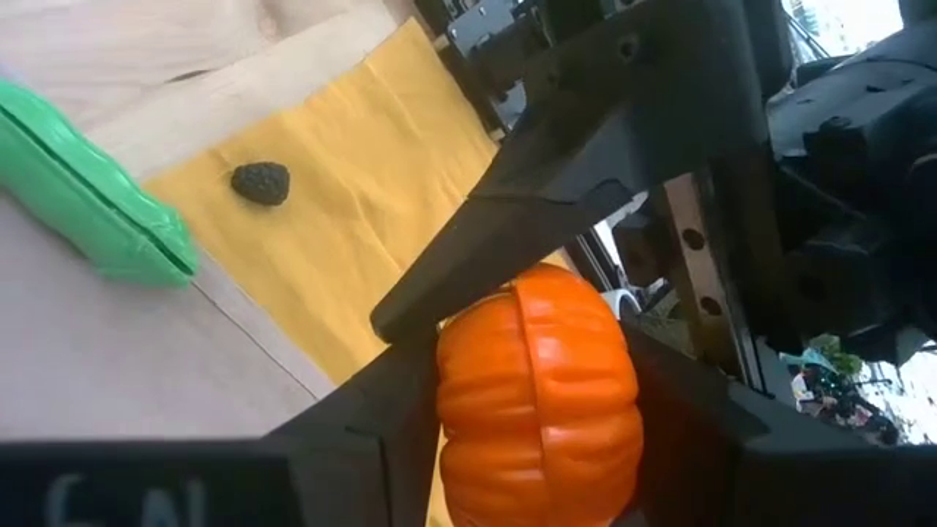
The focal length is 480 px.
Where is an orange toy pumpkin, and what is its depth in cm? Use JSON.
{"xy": [538, 382], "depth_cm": 7.3}
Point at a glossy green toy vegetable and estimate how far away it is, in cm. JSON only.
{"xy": [63, 177], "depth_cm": 15.9}
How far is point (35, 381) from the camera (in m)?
0.155
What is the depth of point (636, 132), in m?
0.094
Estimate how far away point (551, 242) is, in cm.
9.1
